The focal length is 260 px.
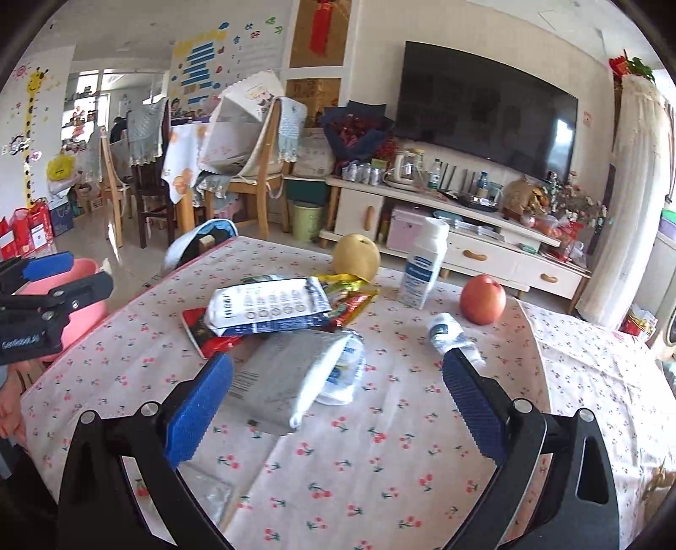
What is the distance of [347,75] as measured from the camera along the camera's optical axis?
1.320 metres

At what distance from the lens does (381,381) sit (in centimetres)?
26.4

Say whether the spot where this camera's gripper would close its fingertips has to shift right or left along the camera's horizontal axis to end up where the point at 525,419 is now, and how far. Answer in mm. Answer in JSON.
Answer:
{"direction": "right", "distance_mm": 54}

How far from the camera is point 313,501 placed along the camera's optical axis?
0.144 metres

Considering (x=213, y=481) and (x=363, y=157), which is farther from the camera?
(x=363, y=157)

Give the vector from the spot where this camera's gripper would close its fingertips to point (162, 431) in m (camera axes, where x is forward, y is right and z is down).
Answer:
(-0.075, -0.054, 0.008)

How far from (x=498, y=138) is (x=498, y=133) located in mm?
39

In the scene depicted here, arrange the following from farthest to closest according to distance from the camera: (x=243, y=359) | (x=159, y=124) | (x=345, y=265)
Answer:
(x=159, y=124)
(x=345, y=265)
(x=243, y=359)

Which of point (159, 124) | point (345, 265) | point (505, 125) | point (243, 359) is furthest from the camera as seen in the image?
point (505, 125)

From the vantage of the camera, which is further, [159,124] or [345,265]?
[159,124]

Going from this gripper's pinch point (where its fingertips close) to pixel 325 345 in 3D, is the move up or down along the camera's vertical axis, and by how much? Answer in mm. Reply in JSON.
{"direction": "down", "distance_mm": 27}

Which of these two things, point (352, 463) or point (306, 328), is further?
point (306, 328)

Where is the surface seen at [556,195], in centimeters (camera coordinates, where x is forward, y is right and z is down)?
(116.8, 138.2, -54.0)

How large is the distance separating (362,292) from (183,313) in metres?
0.233

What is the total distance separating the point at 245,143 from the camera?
1.263 metres

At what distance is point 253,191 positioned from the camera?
1350 mm

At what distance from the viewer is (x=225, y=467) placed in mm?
156

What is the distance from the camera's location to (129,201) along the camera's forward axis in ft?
5.999

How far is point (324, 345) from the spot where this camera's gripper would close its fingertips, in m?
0.124

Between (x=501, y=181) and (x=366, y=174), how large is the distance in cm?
89.5

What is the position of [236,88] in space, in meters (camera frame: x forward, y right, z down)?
(0.970, -0.521, -0.965)

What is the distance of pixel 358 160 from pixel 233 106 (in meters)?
0.777

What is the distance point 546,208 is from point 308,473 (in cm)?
178.5

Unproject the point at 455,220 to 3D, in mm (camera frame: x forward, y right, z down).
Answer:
(1335, 646, -334)

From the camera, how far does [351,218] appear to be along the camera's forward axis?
1474 mm

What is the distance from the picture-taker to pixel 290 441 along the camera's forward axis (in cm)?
19.0

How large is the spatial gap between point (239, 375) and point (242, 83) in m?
1.399
